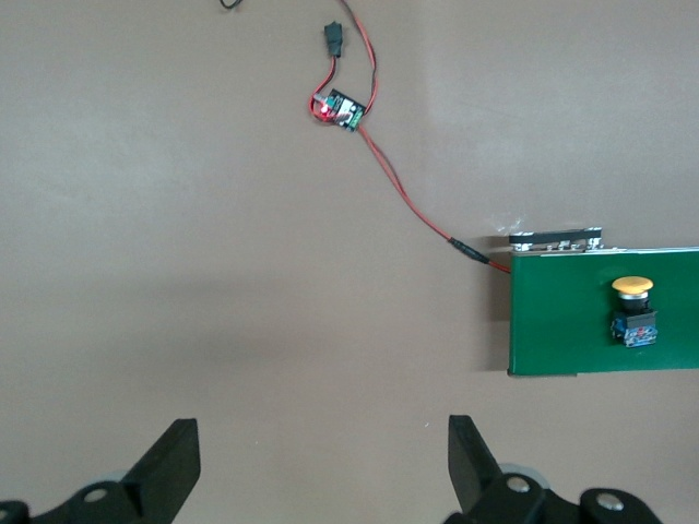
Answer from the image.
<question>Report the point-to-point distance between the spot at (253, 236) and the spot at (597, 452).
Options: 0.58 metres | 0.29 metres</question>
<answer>0.58 metres</answer>
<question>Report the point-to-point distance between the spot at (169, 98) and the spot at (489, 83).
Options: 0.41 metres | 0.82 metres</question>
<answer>0.41 metres</answer>
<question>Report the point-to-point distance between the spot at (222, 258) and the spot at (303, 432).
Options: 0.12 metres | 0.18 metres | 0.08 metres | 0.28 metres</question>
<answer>0.28 metres</answer>
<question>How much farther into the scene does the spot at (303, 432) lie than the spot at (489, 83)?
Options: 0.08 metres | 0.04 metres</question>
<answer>0.08 metres</answer>
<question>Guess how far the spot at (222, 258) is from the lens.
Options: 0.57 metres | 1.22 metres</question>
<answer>0.57 metres</answer>
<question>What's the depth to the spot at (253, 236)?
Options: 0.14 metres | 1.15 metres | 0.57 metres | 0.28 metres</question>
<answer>0.57 metres</answer>
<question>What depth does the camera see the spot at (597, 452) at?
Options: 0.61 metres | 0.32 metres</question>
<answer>0.61 metres</answer>
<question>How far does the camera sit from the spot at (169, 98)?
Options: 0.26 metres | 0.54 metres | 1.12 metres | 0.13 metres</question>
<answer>0.54 metres</answer>
